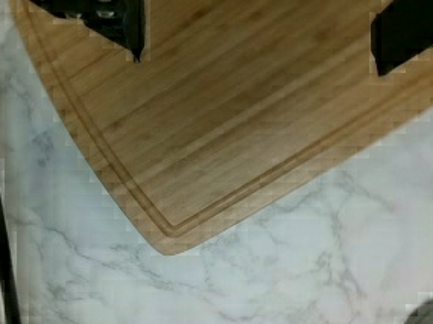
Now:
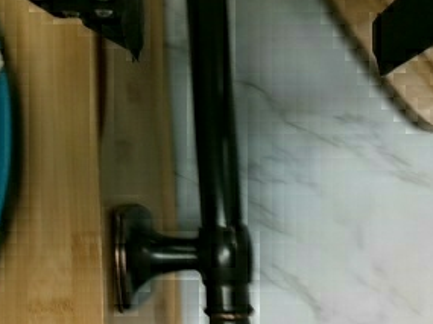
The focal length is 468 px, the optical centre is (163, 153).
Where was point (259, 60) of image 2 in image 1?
[55, 210]
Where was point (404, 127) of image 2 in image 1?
[154, 251]
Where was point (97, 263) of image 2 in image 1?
out of view
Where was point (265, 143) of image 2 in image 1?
[66, 271]
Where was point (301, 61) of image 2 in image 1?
[84, 209]
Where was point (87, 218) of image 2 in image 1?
out of view
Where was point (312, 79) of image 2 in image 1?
[92, 222]
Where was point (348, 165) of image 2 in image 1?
[122, 281]
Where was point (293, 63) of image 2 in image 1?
[79, 211]
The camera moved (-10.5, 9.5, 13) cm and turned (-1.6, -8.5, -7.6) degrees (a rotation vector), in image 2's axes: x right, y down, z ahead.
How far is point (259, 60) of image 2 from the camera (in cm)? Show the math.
Match in image 1: (55, 210)
Lens distortion: small
Corrected for the turn = (55, 210) rotated by (1.6, 8.5, 7.6) degrees = (121, 186)
Disparity in x = 121 - 259 = -138 px
Pixels from centre = 121 - 163 = -42 px
Depth = (focal length * move right - pixels from centre * move ahead) / disparity = (468 * (-10.5) - (-42) * 13) / (-138) = (-4914 - (-546)) / (-138) = -4368 / (-138) = 31.7 cm
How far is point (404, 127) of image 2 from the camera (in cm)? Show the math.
Match in image 1: (154, 251)
Lens distortion: small
Corrected for the turn = (154, 251) rotated by (1.6, 8.5, 7.6) degrees = (211, 241)
Disparity in x = 211 - 404 = -193 px
Pixels from centre = 211 - 163 = 48 px
Depth = (focal length * move right - pixels from centre * move ahead) / disparity = (468 * (-10.5) - 48 * 13) / (-193) = (-4914 - 624) / (-193) = -5538 / (-193) = 28.7 cm
